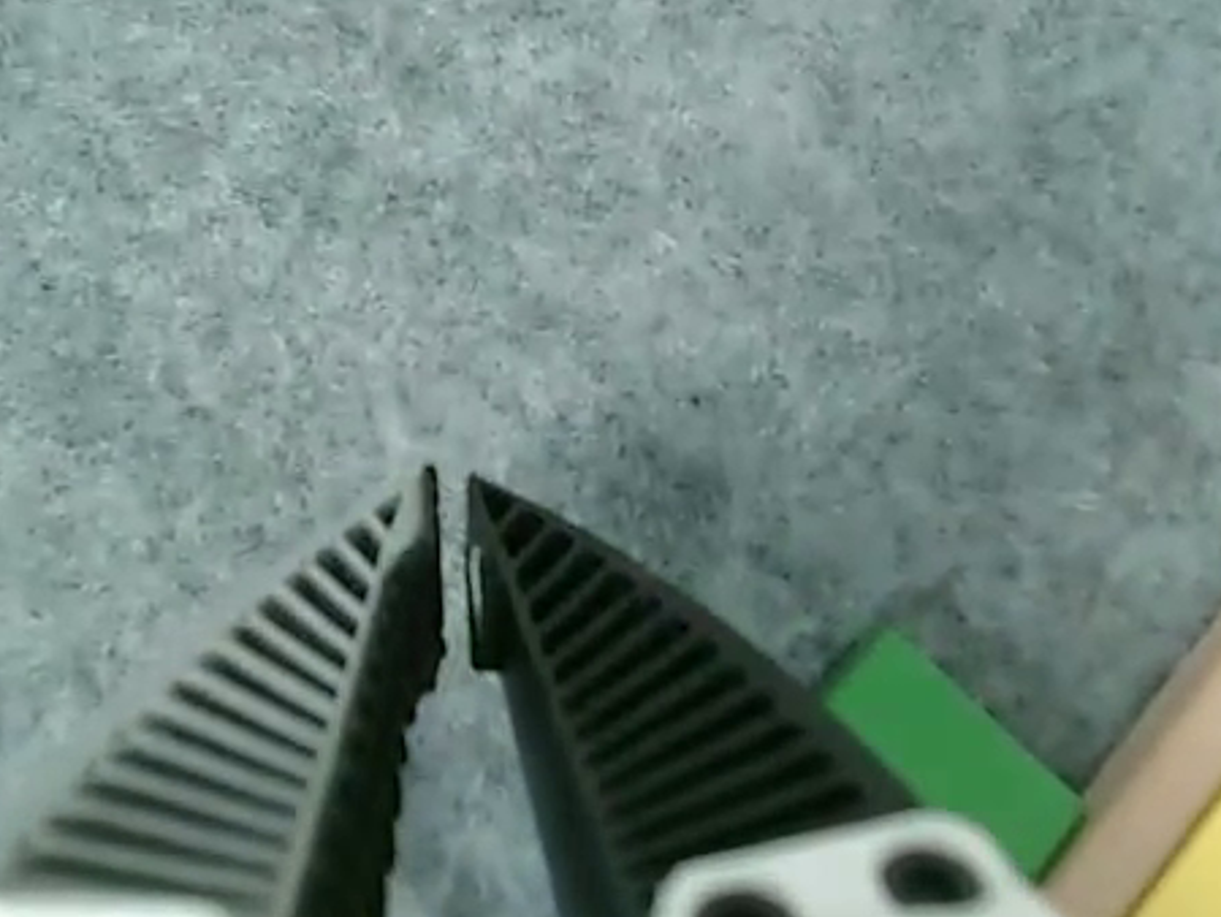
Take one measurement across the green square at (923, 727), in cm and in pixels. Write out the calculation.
Physical span: about 3.7 cm
Edge pixels: (844, 654), (1057, 852)
Span in the image = sqrt((1057 - 844)^2 + (852 - 654)^2) = 291 px
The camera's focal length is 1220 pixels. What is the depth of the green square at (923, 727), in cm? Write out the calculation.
Distance = focal length * physical span / span in the image = 1220 * 3.7 / 291 = 15.5 cm
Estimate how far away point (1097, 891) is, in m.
0.162
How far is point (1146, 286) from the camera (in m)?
0.190
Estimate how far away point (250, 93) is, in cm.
18.5
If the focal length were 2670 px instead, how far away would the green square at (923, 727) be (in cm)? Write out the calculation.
Distance = focal length * physical span / span in the image = 2670 * 3.7 / 291 = 33.9 cm
